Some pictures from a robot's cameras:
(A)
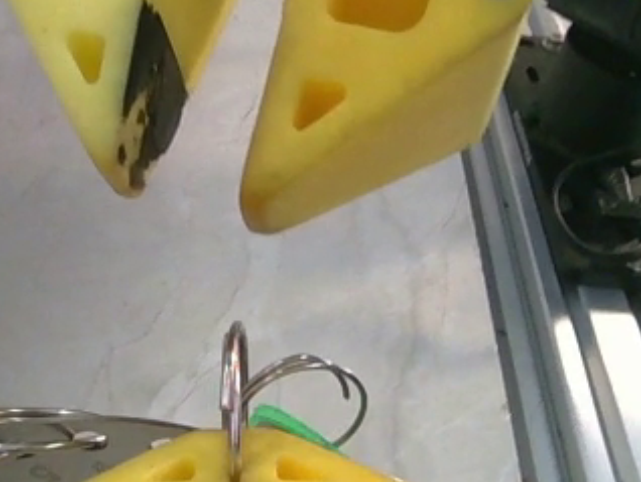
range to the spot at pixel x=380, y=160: 9 centimetres
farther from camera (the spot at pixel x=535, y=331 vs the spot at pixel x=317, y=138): the spot at pixel x=535, y=331
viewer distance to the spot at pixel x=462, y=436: 32 centimetres
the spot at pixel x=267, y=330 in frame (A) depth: 34 centimetres
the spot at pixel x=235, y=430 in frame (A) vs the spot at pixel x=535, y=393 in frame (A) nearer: the spot at pixel x=235, y=430 in frame (A)
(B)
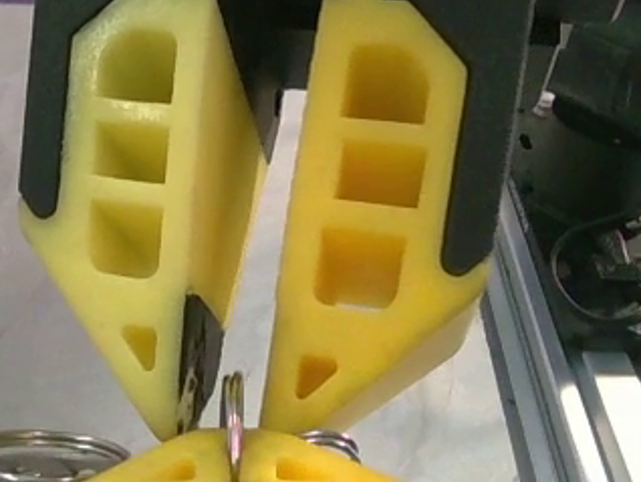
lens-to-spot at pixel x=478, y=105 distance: 10 centimetres
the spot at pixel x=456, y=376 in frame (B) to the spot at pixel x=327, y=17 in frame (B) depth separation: 27 centimetres
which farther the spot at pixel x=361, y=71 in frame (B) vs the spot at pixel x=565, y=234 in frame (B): the spot at pixel x=565, y=234 in frame (B)
